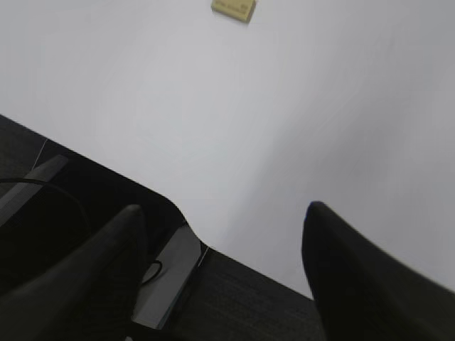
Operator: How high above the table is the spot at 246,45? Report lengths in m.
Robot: 0.000 meters
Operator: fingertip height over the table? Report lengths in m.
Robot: 0.194 meters
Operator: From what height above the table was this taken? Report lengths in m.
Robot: 0.310 meters
